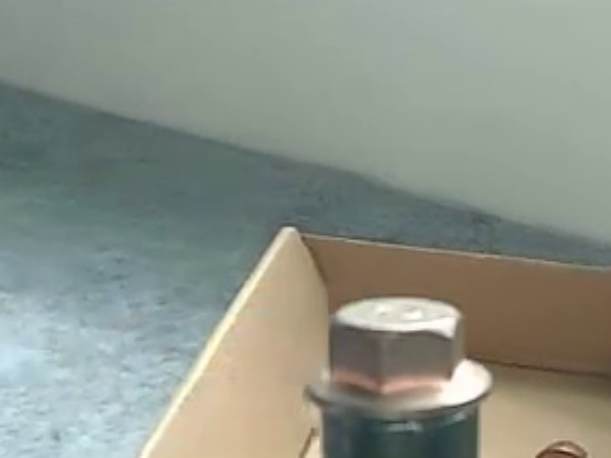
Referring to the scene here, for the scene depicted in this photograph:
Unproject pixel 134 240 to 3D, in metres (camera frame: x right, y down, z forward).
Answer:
(-0.082, 0.007, 0.499)

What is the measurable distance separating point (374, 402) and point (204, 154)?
0.51 meters

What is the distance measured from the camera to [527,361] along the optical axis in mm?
379

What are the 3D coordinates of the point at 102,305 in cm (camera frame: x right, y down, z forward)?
(-8.7, 3.4, 44.3)

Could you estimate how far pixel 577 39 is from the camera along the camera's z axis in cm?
45.8

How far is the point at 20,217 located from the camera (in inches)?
20.68

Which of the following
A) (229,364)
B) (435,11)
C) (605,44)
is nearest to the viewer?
(229,364)

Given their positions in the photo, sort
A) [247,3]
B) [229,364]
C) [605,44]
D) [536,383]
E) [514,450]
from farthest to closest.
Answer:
[247,3], [605,44], [536,383], [514,450], [229,364]

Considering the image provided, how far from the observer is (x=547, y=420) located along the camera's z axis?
0.35m

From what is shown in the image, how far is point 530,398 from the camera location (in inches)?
14.24

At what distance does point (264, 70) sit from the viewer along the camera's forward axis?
0.58 meters

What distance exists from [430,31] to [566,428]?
239 millimetres

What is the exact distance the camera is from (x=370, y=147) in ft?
1.83

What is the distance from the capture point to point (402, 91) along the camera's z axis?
52.9 centimetres

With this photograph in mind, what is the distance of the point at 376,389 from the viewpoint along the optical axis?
102 mm

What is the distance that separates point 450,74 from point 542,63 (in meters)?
0.05

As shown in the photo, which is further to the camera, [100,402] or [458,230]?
[458,230]

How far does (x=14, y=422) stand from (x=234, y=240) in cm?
16.0

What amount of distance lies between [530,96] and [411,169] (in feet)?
0.29

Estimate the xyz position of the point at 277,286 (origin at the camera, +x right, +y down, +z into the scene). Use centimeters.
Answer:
(-1.0, 2.0, 35.3)

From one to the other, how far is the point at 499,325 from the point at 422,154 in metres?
0.18

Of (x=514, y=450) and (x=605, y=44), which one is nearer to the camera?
(x=514, y=450)

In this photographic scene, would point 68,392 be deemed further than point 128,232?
No
